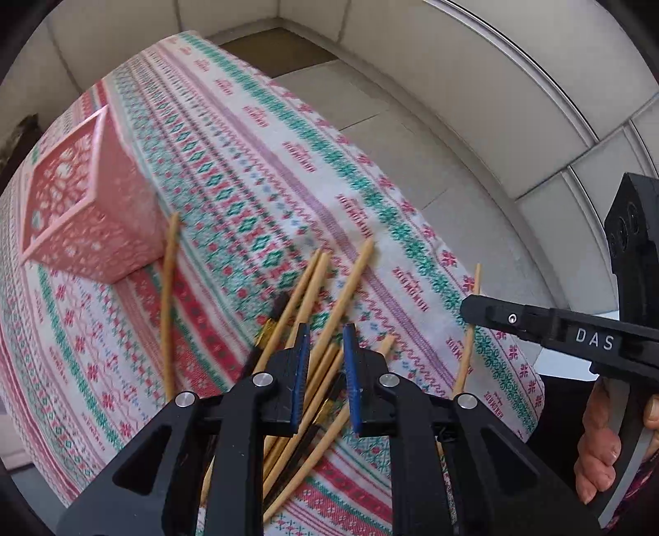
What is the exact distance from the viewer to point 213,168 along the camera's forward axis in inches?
7.03

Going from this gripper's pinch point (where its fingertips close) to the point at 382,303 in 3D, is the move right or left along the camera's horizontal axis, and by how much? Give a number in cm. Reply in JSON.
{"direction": "right", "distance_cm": 3.7}

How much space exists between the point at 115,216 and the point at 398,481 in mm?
153

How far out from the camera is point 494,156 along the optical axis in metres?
0.502

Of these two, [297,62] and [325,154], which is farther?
[297,62]

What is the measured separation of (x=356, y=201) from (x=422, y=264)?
68mm

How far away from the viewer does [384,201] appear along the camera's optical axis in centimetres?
19.0

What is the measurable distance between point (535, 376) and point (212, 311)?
29.8 centimetres

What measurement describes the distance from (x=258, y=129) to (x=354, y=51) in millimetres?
710

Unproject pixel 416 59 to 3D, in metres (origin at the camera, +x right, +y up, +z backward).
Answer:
(0.229, 0.550, -0.466)

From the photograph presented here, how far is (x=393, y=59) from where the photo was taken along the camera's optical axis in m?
0.516

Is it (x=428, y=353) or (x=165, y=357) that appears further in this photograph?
(x=428, y=353)

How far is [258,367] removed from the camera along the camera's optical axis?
5.81 inches

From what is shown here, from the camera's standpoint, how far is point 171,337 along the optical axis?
145 mm

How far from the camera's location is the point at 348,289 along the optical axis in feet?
0.550

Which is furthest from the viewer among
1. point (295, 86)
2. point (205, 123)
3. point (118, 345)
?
point (295, 86)

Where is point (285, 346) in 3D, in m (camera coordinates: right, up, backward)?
(-0.028, -0.049, -0.156)

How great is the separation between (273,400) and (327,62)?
3.192ft

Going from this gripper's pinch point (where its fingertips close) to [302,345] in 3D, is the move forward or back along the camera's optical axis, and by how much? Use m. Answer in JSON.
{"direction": "back", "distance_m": 0.031}

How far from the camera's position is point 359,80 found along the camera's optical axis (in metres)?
0.662

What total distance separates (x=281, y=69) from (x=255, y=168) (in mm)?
726

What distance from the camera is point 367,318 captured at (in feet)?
0.553

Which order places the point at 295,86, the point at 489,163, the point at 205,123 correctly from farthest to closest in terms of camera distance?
the point at 295,86
the point at 489,163
the point at 205,123

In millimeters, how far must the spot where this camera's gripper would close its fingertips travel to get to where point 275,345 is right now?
43

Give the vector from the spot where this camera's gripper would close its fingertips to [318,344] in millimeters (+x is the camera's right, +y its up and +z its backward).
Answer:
(-7, -13, -28)

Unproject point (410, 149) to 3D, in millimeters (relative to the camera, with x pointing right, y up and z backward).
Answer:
(221, 329, -615)

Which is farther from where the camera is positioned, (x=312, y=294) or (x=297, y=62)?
(x=297, y=62)
